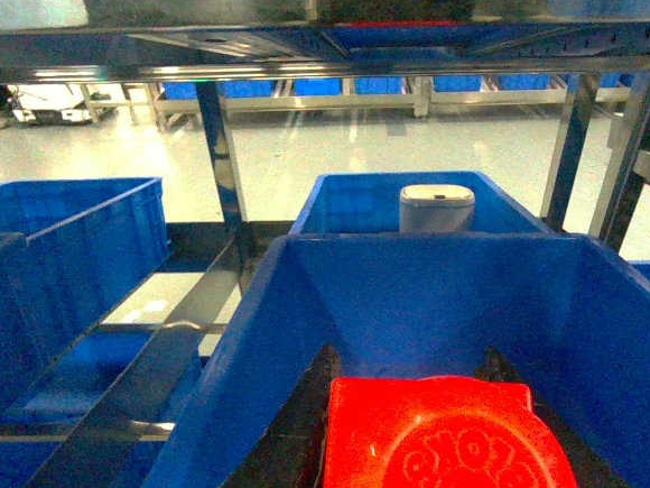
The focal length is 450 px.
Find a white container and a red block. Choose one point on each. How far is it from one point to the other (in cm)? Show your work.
White container: pixel (437, 208), depth ≈ 77.6 cm
Red block: pixel (443, 450), depth ≈ 6.3 cm
Difference across the image ≈ 15.7 cm
Depth difference = 77.6 − 6.3 = 71.3 cm
Straight-line distance = √(difference across the image² + depth difference²) = √(15.7² + 71.3²) = 73.0 cm
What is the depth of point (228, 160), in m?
0.85
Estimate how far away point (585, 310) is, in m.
0.48
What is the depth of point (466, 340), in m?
0.54
